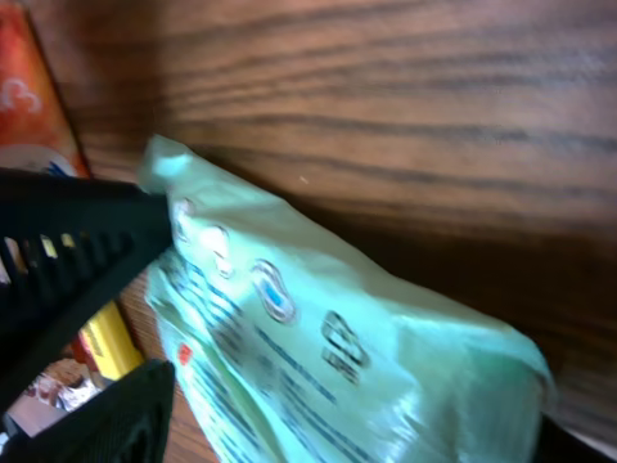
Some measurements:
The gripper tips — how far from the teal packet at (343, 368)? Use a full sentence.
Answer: From the fingertips, the distance to the teal packet at (343, 368) comes to 2.1 centimeters.
